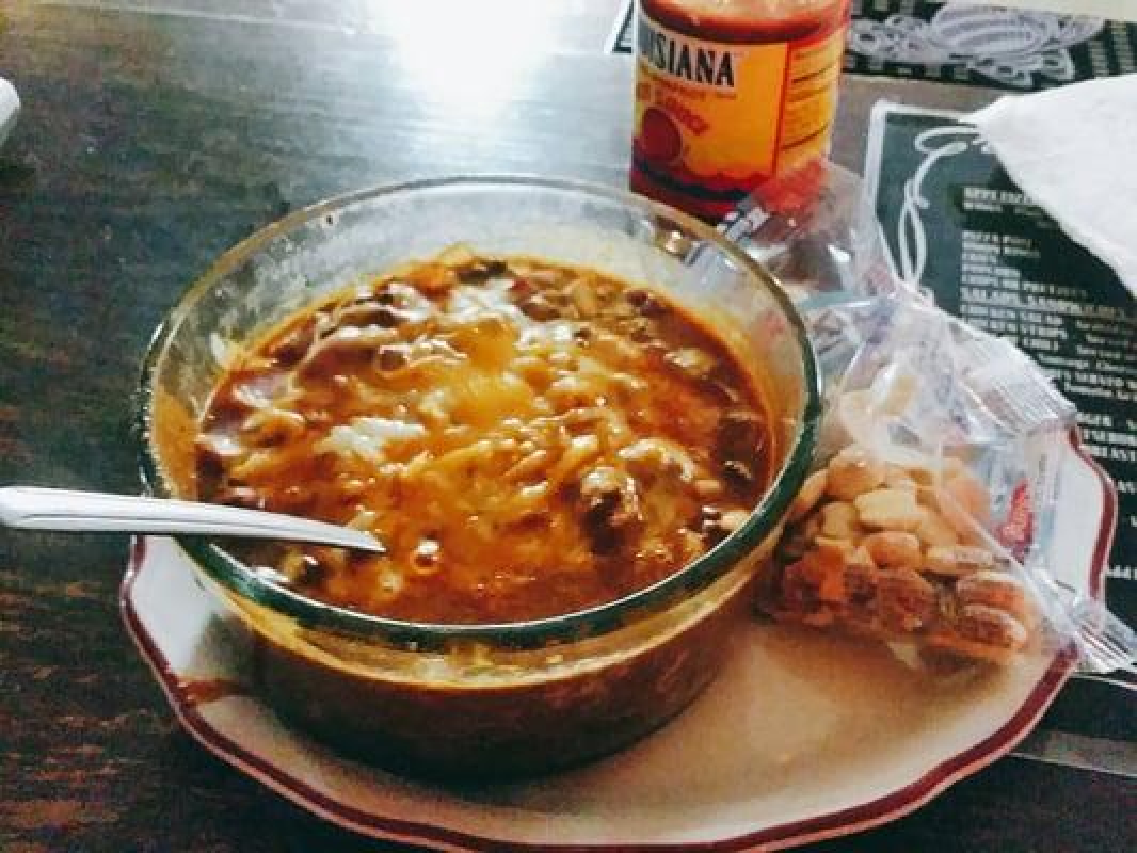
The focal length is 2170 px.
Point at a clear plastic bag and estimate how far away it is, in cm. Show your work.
Location: (924, 453)
Endpoints: (809, 205), (1010, 662)
Size in the image = √((1010 − 809)² + (662 − 205)²) = 499 px
Real size ≈ 11.9 cm
Depth = focal length × real size ÷ size in the image = 2170 × 11.9 ÷ 499 = 51.7 cm
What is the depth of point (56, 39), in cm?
75.2
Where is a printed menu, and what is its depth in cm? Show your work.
Location: (1016, 291)
Endpoints: (888, 103), (1135, 623)
Size in the image = √((1135 − 888)² + (623 − 103)²) = 576 px
Real size ≈ 17.0 cm
Depth = focal length × real size ÷ size in the image = 2170 × 17.0 ÷ 576 = 64.0 cm
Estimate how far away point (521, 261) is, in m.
0.582
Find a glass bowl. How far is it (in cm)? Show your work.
Location: (483, 664)
Endpoints: (444, 184), (521, 773)
Size in the image = √((521 − 444)² + (773 − 184)²) = 594 px
Real size ≈ 12.9 cm
Depth = focal length × real size ÷ size in the image = 2170 × 12.9 ÷ 594 = 47.1 cm
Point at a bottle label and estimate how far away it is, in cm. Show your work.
Location: (730, 109)
Endpoints: (636, 129), (837, 82)
Size in the image = √((837 − 636)² + (129 − 82)²) = 206 px
Real size ≈ 5.7 cm
Depth = focal length × real size ÷ size in the image = 2170 × 5.7 ÷ 206 = 60.0 cm
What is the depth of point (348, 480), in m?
0.507
